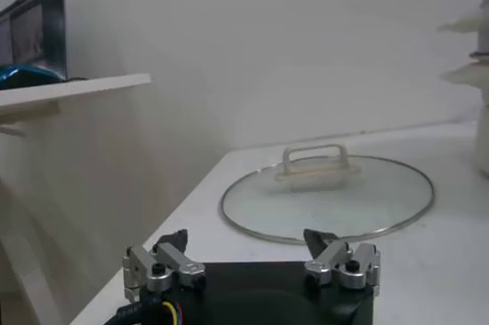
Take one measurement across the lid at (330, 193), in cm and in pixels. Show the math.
Real size: about 28.2 cm
Opposite edges: (223, 197), (433, 190)
Size in the image = sqrt((433 - 223)^2 + (197 - 190)^2) = 210 px
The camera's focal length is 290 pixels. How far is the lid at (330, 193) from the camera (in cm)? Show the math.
Distance = focal length * real size / size in the image = 290 * 28.2 / 210 = 38.9 cm
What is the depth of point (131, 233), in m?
0.937
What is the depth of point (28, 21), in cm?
70.3
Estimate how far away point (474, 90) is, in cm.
59.4
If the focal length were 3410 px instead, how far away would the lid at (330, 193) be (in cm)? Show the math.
Distance = focal length * real size / size in the image = 3410 * 28.2 / 210 = 457.9 cm
